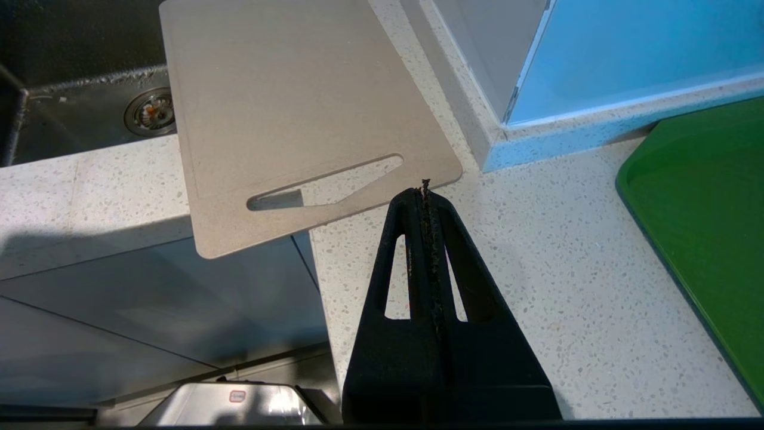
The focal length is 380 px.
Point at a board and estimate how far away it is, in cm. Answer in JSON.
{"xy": [286, 101], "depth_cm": 40.6}
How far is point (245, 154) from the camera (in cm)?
37.5
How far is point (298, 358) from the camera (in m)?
1.159
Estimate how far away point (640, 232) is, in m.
0.340
